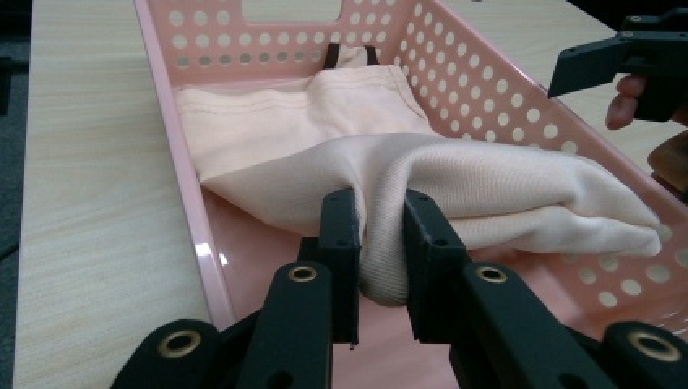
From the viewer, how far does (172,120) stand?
5.21 inches

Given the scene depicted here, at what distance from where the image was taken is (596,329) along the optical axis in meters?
0.20

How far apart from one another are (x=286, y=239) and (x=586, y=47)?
0.19 m

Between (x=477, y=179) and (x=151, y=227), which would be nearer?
(x=477, y=179)

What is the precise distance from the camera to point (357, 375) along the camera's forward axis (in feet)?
0.54

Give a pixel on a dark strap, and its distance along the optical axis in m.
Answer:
(333, 55), 0.288 m

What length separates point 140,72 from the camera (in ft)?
0.90

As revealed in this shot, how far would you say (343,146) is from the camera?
0.414ft

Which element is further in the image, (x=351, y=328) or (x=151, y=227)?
(x=151, y=227)

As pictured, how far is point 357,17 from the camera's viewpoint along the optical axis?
0.29 metres

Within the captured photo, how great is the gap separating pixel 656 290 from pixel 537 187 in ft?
0.41

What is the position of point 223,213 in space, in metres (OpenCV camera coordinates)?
(-0.070, 0.011, 0.204)

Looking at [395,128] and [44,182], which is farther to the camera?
[395,128]

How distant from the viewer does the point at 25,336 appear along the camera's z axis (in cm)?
15.0

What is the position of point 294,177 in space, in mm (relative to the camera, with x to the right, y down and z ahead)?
(-19, -7, 133)

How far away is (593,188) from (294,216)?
118 millimetres

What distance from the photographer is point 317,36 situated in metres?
0.28

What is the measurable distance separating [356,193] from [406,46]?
245 millimetres
